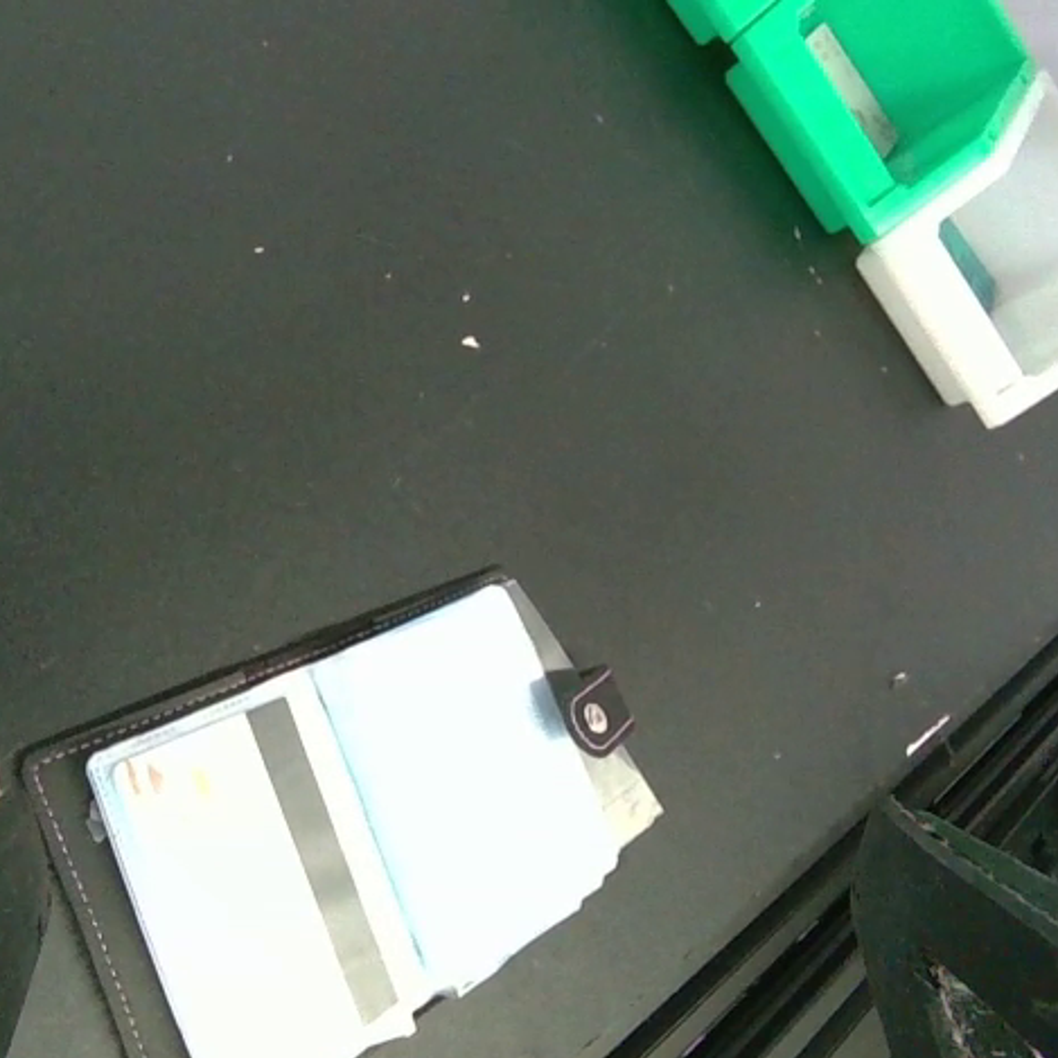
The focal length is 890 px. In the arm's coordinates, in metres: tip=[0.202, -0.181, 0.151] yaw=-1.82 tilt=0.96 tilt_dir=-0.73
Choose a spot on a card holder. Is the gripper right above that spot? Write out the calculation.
Card holder: pixel (55, 779)
Spot straight below the gripper: (136, 867)
Offset right in the picture ≈ -0.018 m
Offset up in the picture ≈ 0.019 m
Picture right, in the arm's axes = (cos(yaw), sin(yaw)) = (cos(-1.82), sin(-1.82)) = (-0.247, -0.969)
Picture up, in the arm's axes = (-sin(yaw), cos(yaw)) = (0.969, -0.247)
Move = offset right · picture right + offset up · picture up = -0.018 · (-0.247, -0.969) + 0.019 · (0.969, -0.247) = (0.023, 0.013) m
Target = tip + move = (0.202, -0.181) + (0.023, 0.013) = (0.225, -0.168) m
Length of the move = √(0.023² + 0.013²) = 0.026 m
Lined up (within 0.02 m)? 0.026 ≥ 0.02, so no
